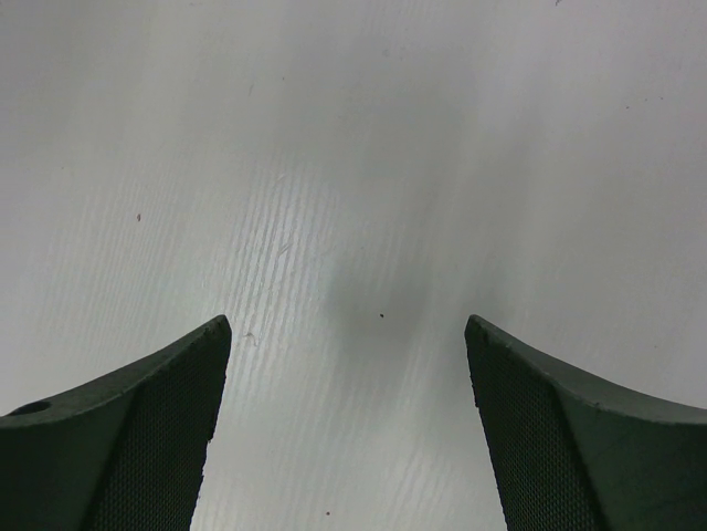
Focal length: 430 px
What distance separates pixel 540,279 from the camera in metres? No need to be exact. The camera is 0.19 meters from pixel 540,279.
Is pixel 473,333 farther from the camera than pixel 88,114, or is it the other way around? Pixel 88,114 is more distant.
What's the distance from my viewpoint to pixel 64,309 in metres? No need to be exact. Somewhere near 0.23 meters.
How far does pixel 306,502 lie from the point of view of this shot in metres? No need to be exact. Pixel 306,502 sits about 0.22 meters away.
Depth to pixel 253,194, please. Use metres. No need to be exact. That's 0.21 meters.
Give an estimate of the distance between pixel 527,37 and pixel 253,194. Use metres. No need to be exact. roughly 0.14 meters
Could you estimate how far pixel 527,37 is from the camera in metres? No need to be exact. That's 0.19 meters.
